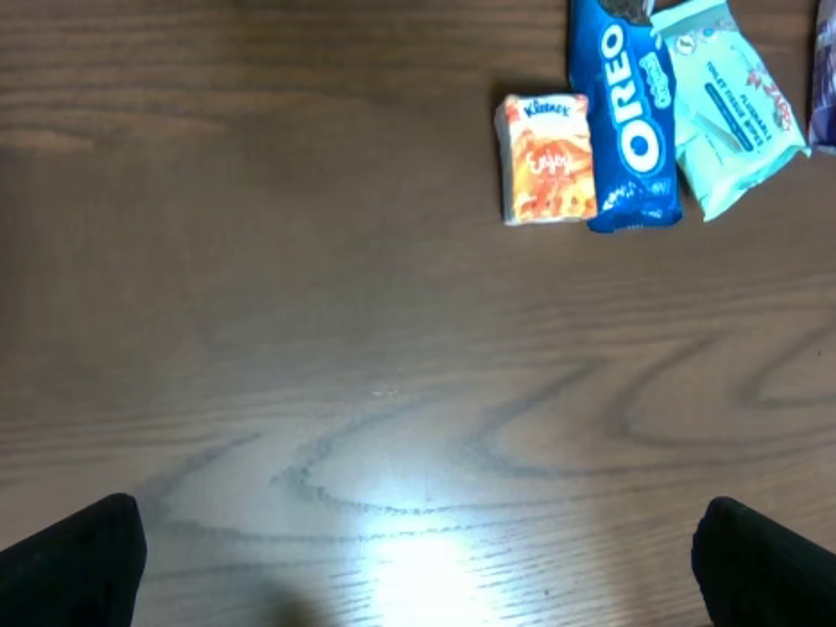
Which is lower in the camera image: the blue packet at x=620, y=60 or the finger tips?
the finger tips
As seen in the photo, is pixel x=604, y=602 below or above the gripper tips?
below
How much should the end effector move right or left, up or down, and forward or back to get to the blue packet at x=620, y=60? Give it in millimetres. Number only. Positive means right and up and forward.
+121, +62, +305
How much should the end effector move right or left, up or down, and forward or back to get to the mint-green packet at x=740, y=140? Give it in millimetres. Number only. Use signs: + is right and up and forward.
+196, +18, +291
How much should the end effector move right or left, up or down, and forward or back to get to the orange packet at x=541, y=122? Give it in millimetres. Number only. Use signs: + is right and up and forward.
+73, +29, +283
